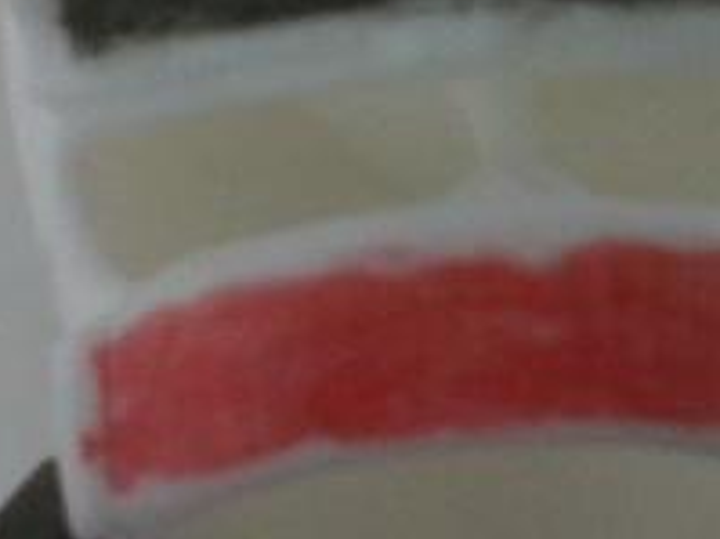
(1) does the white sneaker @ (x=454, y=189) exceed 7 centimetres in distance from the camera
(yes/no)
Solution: Yes.
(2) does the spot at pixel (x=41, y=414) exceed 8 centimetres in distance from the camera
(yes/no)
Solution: Yes.
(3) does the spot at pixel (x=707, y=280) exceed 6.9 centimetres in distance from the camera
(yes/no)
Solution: Yes.
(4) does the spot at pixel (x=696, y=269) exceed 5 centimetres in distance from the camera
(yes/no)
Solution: Yes.
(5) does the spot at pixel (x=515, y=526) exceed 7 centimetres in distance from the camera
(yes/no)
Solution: Yes.
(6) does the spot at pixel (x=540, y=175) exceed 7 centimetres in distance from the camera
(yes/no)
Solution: Yes.
